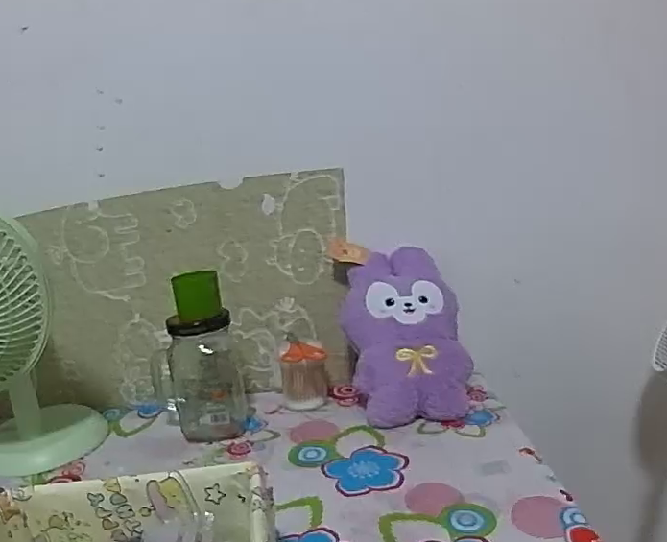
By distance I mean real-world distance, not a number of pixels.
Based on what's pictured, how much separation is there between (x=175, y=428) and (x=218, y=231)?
25.1 cm

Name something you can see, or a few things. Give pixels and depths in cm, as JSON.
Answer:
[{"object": "purple plush bunny", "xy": [410, 341], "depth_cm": 64.5}]

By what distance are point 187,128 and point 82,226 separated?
186 millimetres

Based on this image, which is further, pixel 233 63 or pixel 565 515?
pixel 233 63

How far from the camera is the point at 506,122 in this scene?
29.14 inches

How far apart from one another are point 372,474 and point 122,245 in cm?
43.1

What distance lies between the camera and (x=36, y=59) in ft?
2.213

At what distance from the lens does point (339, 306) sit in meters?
0.765

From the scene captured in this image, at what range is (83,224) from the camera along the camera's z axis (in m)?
0.719

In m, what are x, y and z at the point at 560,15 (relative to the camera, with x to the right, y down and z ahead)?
(0.311, -0.363, 0.720)

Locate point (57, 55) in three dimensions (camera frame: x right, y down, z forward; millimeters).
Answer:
(-344, -298, 677)

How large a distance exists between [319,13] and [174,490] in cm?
58.7

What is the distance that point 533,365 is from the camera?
79.7cm

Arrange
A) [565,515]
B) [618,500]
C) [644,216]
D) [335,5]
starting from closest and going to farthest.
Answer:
1. [565,515]
2. [335,5]
3. [644,216]
4. [618,500]

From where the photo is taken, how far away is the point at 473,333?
783 mm

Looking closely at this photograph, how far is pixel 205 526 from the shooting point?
35.2 centimetres

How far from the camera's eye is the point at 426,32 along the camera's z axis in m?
0.713
